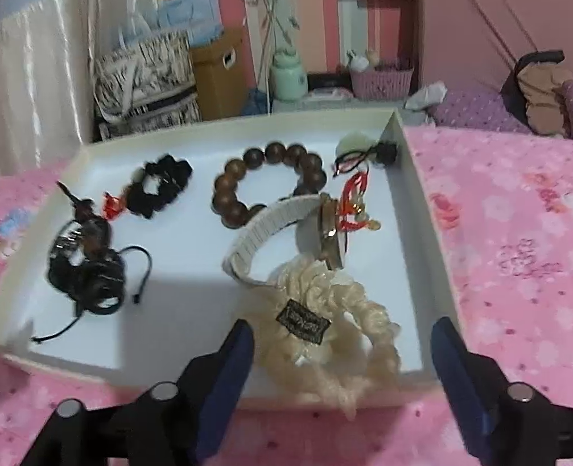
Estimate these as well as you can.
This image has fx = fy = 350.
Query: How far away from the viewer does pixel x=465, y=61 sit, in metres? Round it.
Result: Approximately 0.83 metres.
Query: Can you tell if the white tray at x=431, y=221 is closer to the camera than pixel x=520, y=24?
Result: Yes.
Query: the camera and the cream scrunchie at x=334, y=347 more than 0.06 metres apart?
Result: Yes.
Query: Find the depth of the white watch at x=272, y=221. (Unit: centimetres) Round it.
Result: Approximately 23 centimetres.
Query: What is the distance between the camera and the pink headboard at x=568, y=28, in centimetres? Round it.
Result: Approximately 68 centimetres.
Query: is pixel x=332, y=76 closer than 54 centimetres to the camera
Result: No.
